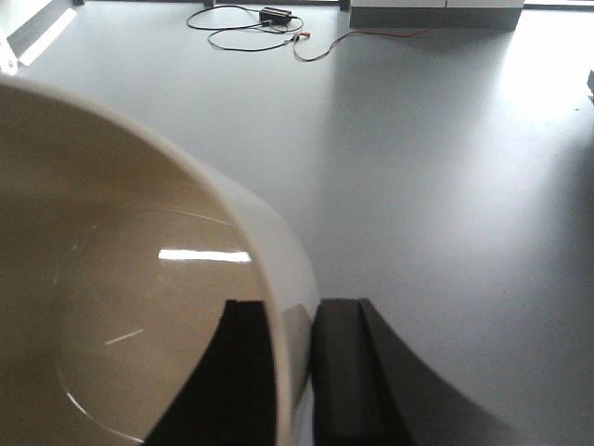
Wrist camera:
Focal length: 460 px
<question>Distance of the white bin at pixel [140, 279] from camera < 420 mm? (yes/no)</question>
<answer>Yes.</answer>
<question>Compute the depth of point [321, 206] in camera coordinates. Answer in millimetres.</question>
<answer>It's 1536 mm away.</answer>
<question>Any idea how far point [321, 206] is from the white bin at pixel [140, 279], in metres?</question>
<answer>approx 1.362 m</answer>
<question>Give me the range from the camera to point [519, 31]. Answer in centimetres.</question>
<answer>Looks like 242.1 cm.</answer>
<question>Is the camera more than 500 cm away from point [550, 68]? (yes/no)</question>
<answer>No.</answer>
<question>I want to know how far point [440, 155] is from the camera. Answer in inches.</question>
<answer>Its depth is about 67.3 in.</answer>
